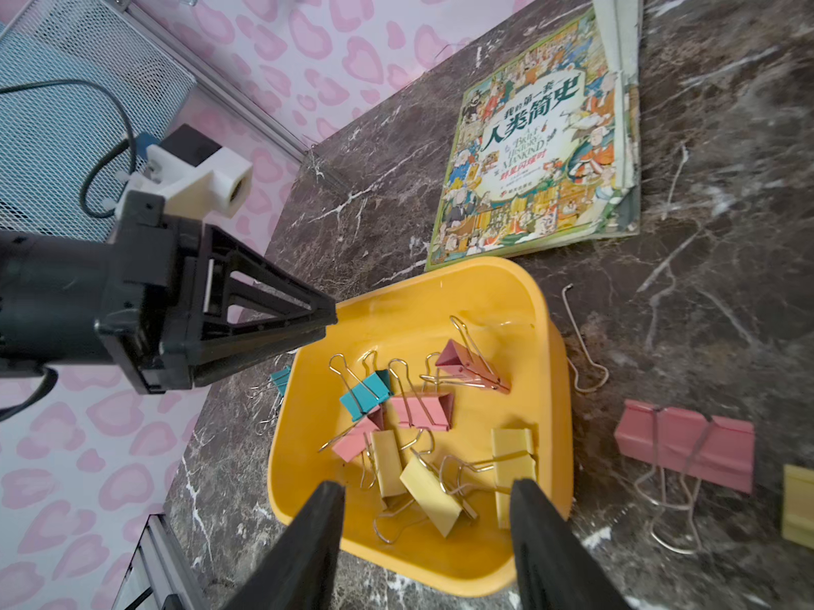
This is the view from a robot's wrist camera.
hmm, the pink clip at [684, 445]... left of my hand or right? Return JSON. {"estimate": "right"}
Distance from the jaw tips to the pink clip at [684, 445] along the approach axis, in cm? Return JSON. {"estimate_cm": 5.1}
